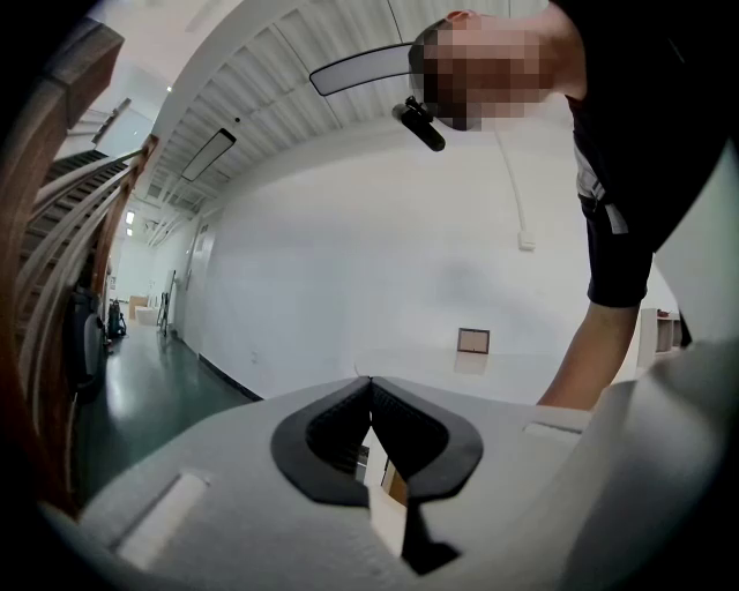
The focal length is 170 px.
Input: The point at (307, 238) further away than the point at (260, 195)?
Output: No
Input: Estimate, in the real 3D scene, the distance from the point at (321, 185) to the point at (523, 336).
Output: Best guess: 1.73m.
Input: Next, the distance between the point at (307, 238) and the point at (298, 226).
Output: My estimate is 0.17m.
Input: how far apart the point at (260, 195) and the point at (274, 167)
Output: It comes to 0.40m.
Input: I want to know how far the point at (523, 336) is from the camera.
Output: 0.69m, roughly.
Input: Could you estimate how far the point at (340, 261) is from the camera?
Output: Roughly 1.10m from the viewpoint.
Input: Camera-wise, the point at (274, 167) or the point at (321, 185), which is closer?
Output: It looks like the point at (321, 185) is nearer.
